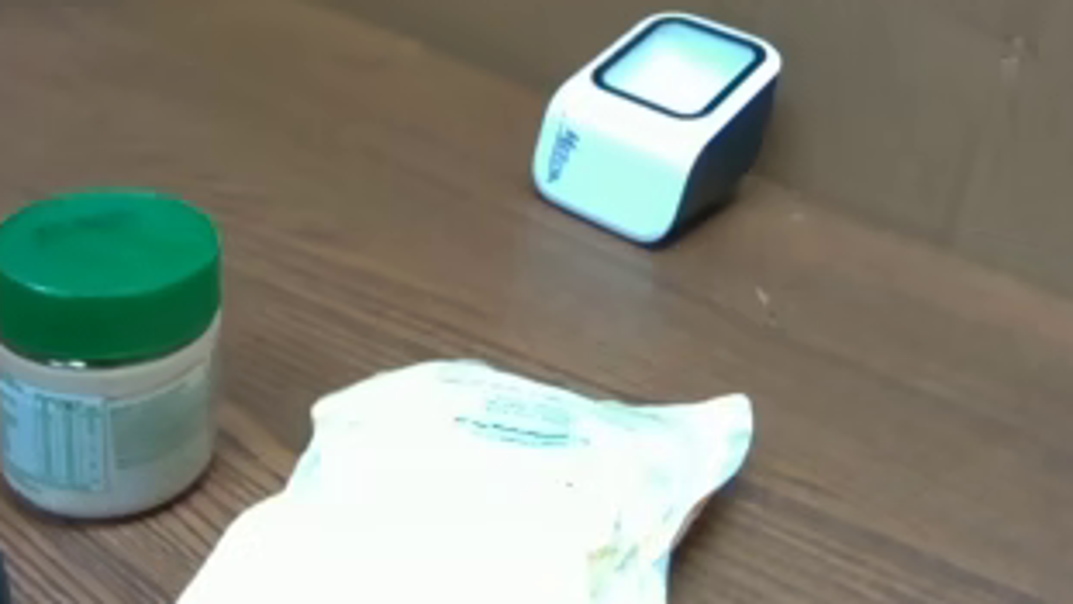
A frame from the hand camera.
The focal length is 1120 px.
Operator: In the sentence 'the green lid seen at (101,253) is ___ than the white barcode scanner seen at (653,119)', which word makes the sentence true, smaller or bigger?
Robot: smaller
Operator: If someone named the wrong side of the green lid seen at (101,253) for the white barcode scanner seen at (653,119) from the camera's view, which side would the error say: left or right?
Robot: left
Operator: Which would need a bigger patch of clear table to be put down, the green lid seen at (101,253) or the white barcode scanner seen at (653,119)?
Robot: the white barcode scanner
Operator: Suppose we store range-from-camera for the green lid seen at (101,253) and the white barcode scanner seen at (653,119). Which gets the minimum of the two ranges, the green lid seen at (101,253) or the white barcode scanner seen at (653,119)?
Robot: the green lid
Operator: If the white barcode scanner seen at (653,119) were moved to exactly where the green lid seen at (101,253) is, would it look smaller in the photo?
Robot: no
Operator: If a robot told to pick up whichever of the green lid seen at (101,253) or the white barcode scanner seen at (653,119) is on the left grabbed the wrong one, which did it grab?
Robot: the white barcode scanner
